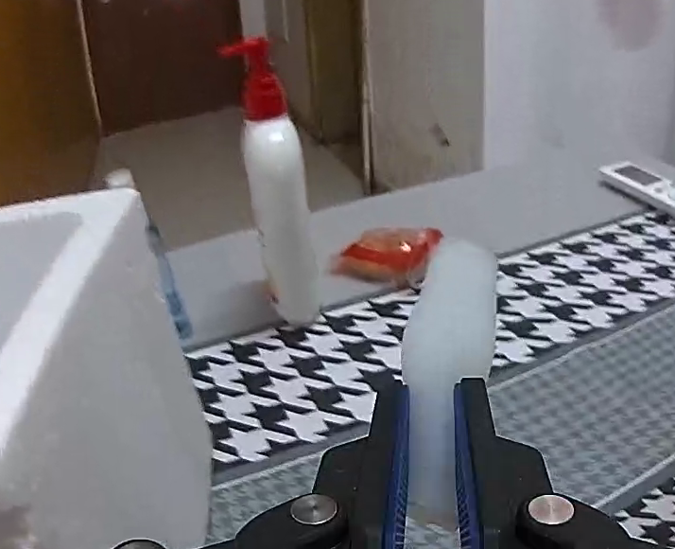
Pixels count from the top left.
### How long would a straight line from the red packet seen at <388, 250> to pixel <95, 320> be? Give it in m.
Straight line: 0.297 metres.

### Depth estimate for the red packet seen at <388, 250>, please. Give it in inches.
Estimated at 18.0 inches.

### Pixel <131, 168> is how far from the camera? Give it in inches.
Close to 119.0 inches.

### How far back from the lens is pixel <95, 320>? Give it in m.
It's 0.191 metres away.

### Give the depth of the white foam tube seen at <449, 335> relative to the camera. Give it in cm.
Close to 14.0 centimetres.

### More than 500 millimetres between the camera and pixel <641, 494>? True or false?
False

